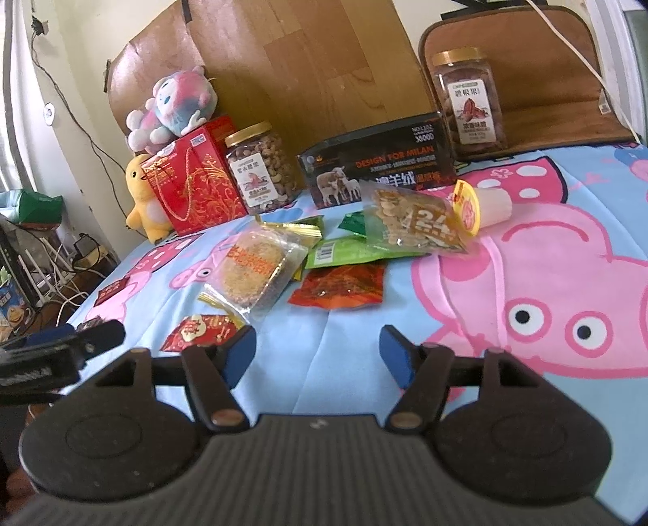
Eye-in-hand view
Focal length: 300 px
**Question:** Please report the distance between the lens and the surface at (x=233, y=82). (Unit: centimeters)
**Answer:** I'd say 56.9 centimeters.

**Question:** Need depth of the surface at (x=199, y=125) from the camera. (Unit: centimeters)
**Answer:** 51.4 centimeters, roughly.

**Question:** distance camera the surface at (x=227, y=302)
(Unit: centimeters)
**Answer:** Looks like 26.6 centimeters.

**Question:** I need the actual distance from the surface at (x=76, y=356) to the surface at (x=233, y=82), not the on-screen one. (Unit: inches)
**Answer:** Looks like 24.8 inches.

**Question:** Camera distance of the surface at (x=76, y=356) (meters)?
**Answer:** Somewhere near 0.131 meters.

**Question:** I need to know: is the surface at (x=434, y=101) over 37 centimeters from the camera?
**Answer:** yes

